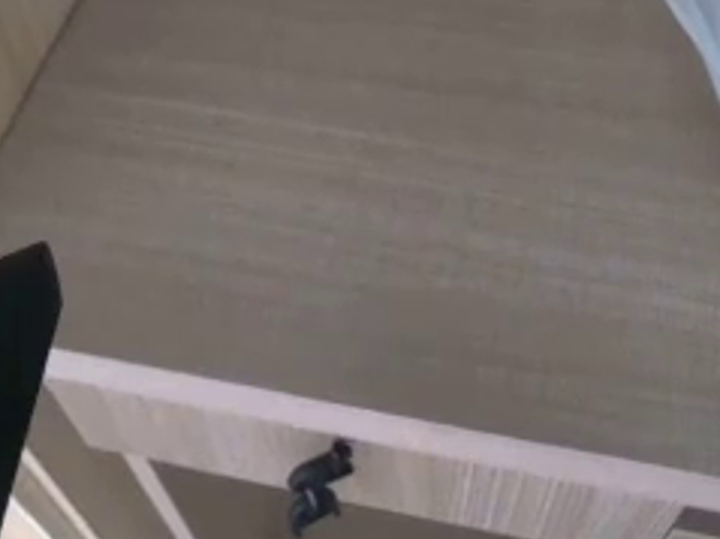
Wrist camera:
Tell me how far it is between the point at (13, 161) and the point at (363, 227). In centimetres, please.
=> ~15.4 centimetres
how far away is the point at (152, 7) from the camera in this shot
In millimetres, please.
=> Looks like 473 millimetres.
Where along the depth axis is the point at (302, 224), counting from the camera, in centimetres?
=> The point at (302, 224) sits about 40.0 centimetres away.
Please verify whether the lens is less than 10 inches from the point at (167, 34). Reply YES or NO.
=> NO
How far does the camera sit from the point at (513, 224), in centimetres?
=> Somewhere near 39.7 centimetres.
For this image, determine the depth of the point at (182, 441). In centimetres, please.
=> Around 45.8 centimetres.
